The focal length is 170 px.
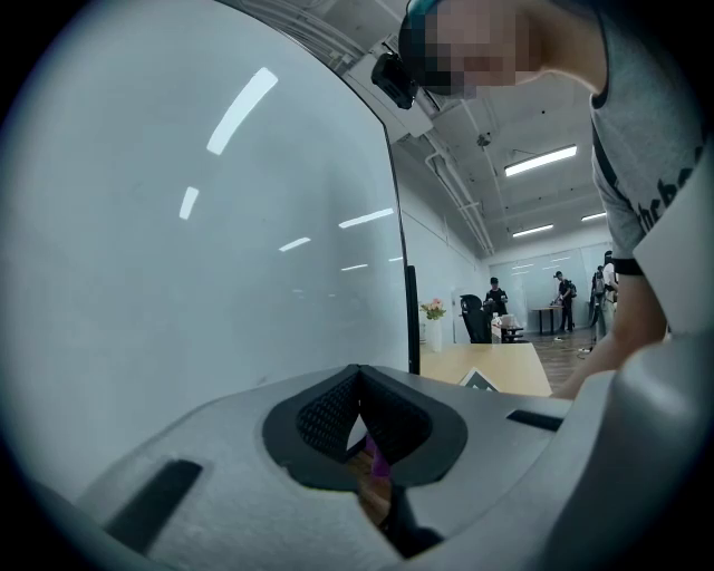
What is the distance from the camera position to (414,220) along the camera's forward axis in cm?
195.5

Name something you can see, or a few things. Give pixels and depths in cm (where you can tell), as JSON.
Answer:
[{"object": "whiteboard", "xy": [201, 279], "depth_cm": 10.9}, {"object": "table", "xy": [503, 367]}]

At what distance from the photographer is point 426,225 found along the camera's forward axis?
2165 mm

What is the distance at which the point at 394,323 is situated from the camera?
12.76 inches

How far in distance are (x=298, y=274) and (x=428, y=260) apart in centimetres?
214.6

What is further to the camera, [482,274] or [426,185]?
[482,274]

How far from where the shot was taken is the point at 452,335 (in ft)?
7.590

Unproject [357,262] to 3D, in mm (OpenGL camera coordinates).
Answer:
(7, 31, -263)

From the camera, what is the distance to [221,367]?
0.109 metres

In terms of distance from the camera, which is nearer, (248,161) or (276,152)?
(248,161)

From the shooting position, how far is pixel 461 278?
2.900 m

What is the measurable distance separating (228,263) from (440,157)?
254.4 centimetres

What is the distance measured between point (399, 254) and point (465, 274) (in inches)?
141.38

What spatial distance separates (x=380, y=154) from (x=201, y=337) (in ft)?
1.797

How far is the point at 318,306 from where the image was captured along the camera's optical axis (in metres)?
0.196

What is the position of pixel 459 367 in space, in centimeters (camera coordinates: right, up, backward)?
(51.4, -41.4, -68.8)

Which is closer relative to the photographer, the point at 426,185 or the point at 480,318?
the point at 480,318

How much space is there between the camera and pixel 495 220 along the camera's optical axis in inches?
139.49
